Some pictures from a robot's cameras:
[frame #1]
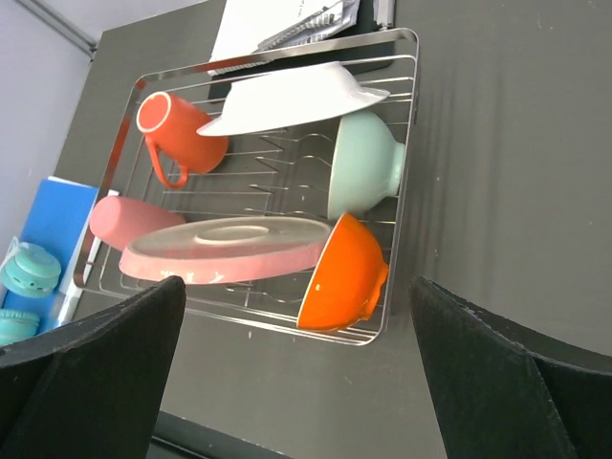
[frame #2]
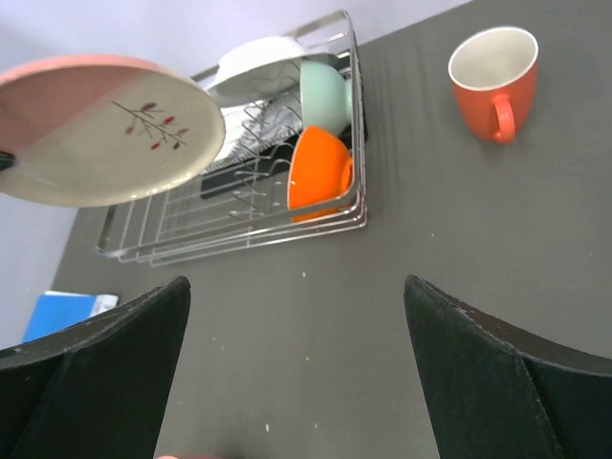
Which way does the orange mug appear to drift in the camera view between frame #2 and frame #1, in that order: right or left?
left
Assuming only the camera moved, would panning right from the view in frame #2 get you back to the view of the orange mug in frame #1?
yes
